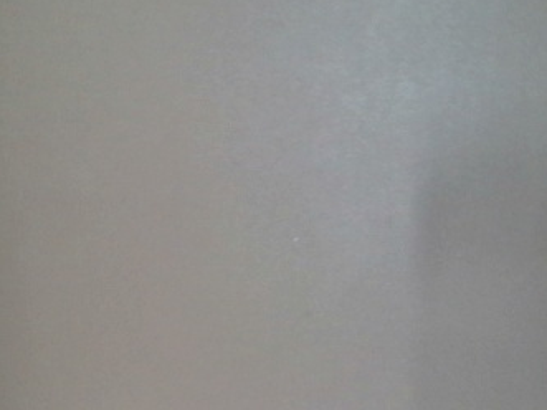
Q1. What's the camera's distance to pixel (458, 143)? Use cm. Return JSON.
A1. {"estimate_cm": 34.2}

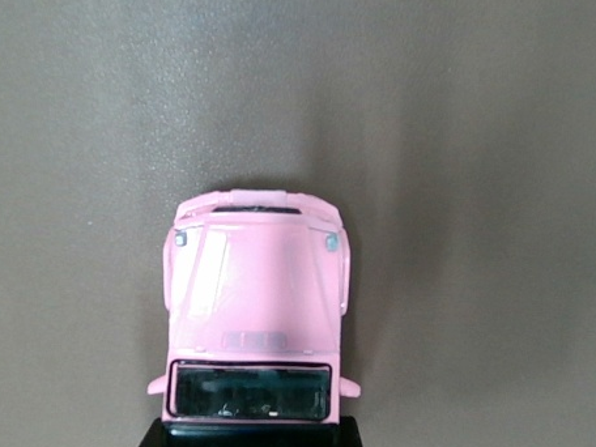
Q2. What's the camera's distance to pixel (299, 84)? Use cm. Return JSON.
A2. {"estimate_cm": 14.6}

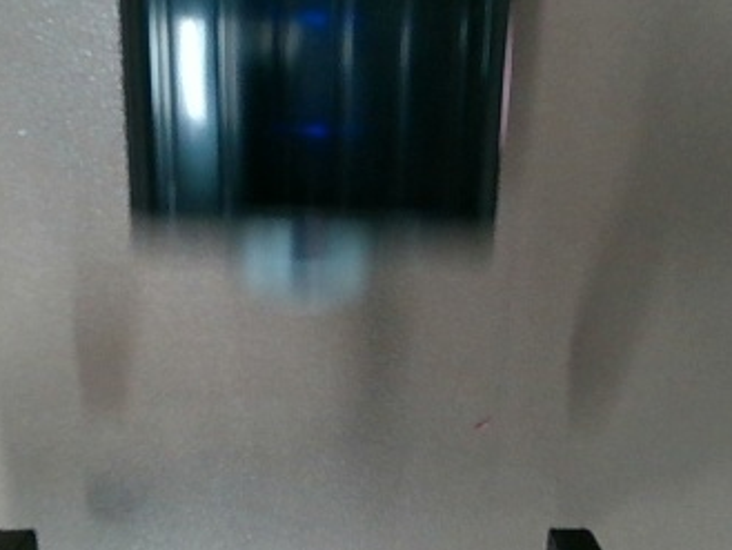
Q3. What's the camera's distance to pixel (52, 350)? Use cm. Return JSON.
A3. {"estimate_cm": 15.7}

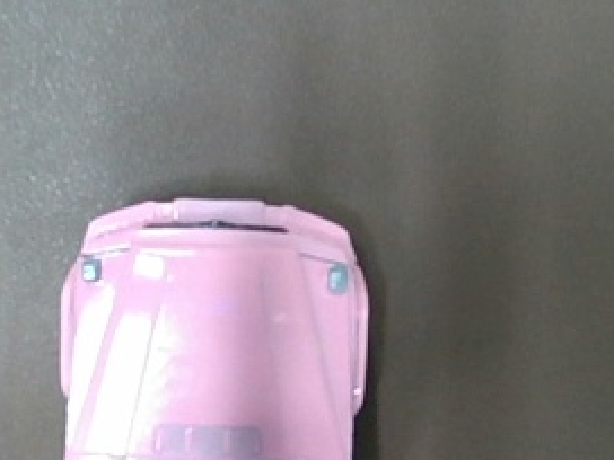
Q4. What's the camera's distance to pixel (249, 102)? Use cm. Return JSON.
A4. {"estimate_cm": 16.1}

